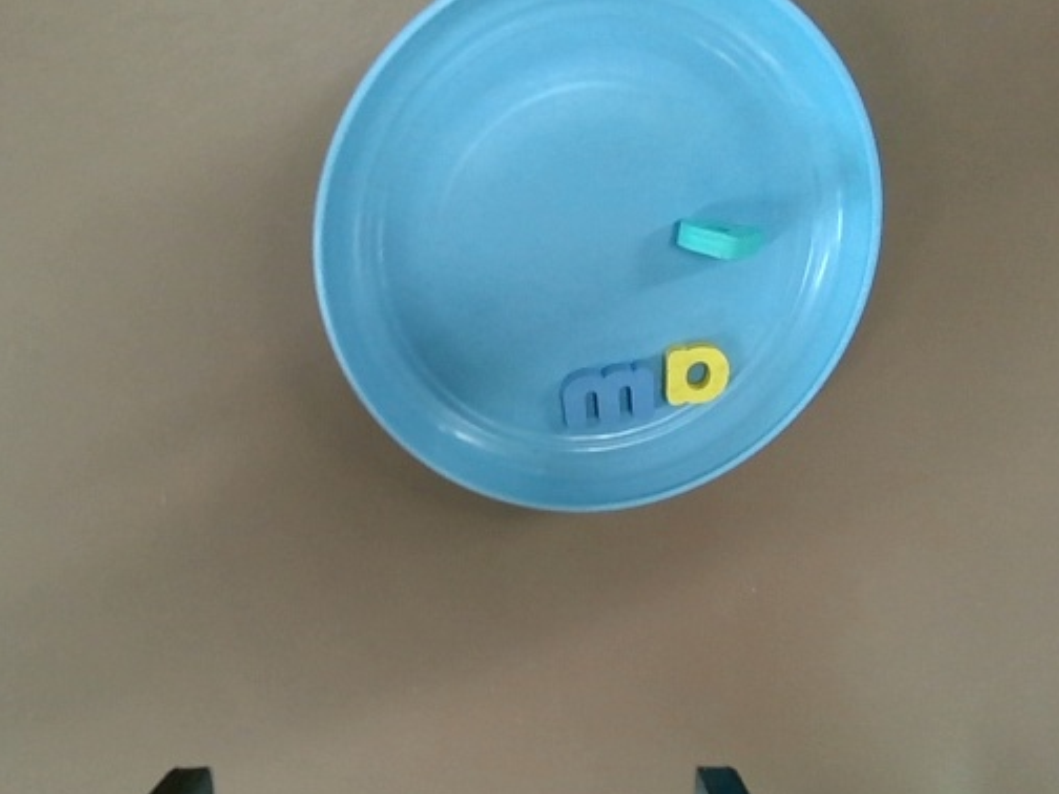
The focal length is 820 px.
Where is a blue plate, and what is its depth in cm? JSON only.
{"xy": [574, 122], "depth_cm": 27.4}
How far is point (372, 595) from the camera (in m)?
0.371
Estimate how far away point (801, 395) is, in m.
0.309
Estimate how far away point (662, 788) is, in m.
0.451
